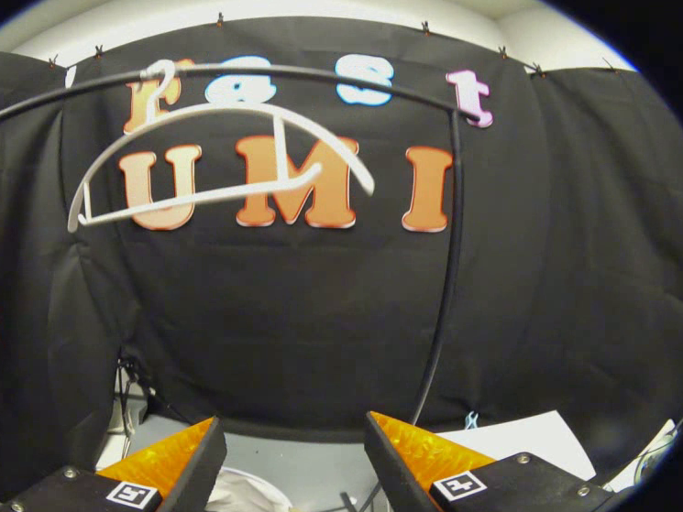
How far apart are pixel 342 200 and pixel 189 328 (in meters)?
0.799

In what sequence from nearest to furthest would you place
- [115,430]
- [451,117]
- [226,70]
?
[226,70], [451,117], [115,430]

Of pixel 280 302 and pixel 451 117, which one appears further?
pixel 280 302

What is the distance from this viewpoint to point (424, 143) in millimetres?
910

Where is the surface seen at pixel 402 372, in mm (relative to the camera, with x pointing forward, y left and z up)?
(1154, -283, -552)

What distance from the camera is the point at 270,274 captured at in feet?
3.203

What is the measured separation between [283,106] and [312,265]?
0.617 metres

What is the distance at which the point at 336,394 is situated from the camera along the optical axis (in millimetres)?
1160

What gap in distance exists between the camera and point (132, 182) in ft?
2.715

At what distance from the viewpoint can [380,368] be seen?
113.6cm

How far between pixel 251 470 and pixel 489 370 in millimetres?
1236

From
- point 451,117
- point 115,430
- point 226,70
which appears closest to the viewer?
point 226,70

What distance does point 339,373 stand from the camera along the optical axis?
112.6 cm

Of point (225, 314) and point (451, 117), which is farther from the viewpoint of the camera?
point (225, 314)

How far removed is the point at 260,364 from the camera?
1084 mm

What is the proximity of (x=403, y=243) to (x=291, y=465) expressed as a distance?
1220mm

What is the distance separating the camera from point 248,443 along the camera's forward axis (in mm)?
1095

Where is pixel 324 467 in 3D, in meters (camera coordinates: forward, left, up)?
(1.049, 0.023, -1.122)

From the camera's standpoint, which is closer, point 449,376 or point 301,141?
point 301,141

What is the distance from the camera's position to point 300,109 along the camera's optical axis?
847 millimetres

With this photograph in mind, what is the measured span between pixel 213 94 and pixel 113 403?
1526 mm

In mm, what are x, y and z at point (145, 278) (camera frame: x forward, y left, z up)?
(932, 738, -85)

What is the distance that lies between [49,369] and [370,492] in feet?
5.005
